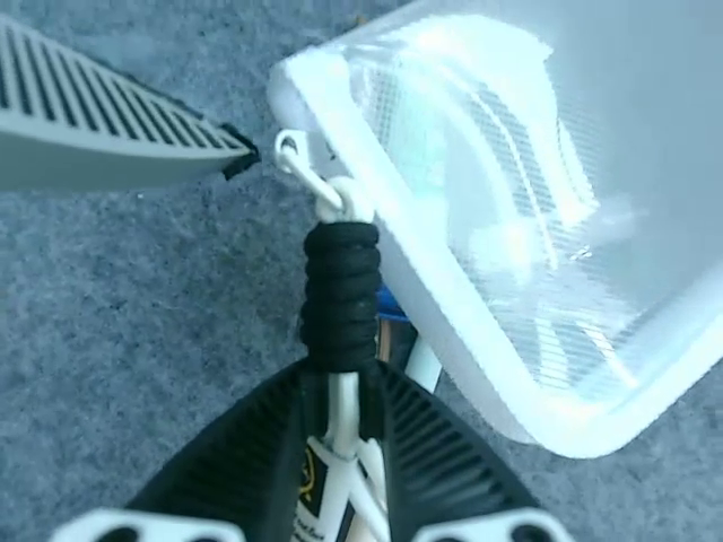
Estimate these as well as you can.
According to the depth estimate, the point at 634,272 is 19 centimetres from the camera.
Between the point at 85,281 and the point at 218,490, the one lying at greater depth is the point at 85,281.
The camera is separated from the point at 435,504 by 8 centimetres.
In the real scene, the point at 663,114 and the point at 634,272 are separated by 6 centimetres, point to point.
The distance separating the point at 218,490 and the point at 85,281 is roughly 13 centimetres.
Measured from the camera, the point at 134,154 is 9 centimetres away.
